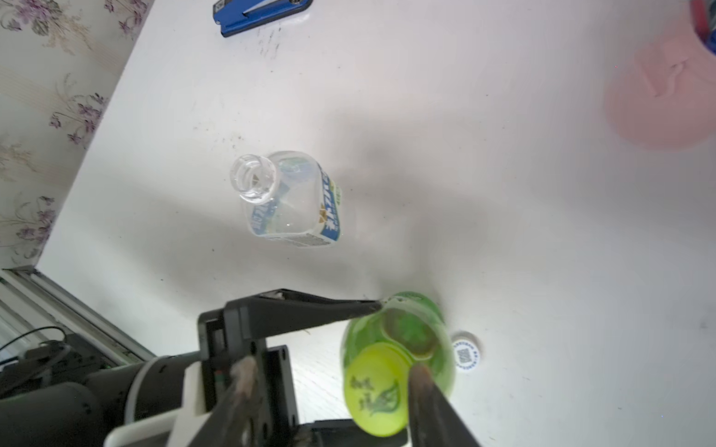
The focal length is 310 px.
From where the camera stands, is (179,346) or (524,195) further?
(179,346)

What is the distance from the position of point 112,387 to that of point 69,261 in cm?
43.9

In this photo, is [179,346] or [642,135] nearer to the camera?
[642,135]

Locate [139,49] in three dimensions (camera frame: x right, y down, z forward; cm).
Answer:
(-39.5, -29.3, 50.9)

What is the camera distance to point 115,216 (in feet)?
1.506

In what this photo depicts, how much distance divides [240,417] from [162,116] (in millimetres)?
535

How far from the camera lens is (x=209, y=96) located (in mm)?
458

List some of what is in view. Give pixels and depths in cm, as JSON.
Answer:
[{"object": "small white round cap", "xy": [465, 354], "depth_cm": 33.2}]

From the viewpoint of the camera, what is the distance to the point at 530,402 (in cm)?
31.8

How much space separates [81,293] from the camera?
447 mm

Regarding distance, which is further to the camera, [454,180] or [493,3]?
[493,3]

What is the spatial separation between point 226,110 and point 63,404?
1.291ft

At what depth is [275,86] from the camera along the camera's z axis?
435 mm

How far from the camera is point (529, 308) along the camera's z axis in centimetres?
32.9

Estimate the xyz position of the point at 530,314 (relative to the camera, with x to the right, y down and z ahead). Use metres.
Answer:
(0.167, 0.082, 0.329)

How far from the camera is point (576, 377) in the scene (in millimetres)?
314

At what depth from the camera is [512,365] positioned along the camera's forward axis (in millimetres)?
325

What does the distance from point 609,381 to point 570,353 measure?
0.110ft
